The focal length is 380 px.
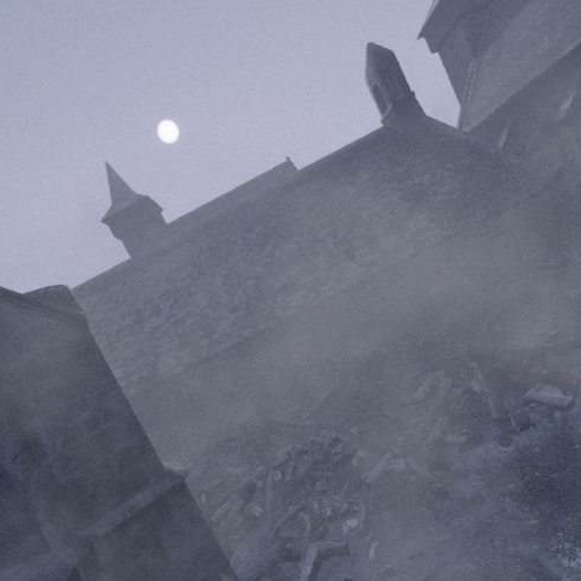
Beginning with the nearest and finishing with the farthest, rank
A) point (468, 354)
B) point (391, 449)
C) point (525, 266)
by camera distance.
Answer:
point (391, 449) < point (468, 354) < point (525, 266)

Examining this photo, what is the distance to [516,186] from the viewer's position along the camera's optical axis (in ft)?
49.3

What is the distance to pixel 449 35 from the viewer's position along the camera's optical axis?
26768 mm

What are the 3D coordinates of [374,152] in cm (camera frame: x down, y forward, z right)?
(-688, 1983, 419)

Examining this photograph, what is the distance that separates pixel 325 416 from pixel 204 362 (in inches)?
239

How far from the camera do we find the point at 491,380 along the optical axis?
7.80m

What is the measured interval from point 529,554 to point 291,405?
8.38 meters

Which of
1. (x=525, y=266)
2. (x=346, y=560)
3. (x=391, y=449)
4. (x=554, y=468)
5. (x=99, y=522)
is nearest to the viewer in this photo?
(x=99, y=522)

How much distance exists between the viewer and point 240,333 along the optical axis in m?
14.5

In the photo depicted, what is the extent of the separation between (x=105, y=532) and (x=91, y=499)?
0.44 meters

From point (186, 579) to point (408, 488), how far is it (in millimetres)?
3532

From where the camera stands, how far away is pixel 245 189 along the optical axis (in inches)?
1302

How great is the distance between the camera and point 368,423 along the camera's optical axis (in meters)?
8.43

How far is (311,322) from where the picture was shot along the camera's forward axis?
14527mm

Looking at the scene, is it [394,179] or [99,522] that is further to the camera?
[394,179]

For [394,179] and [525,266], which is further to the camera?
[394,179]

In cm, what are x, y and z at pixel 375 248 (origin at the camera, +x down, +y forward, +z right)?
(-161, 1534, 337)

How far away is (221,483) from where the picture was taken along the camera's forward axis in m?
8.52

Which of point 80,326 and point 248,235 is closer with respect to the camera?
point 80,326

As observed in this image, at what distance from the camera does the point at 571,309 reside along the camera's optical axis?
28.2 feet

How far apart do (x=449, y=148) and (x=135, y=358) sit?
55.0ft

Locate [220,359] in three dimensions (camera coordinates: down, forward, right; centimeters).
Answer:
(270, 1434, -273)

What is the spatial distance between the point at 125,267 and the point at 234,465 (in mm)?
14266
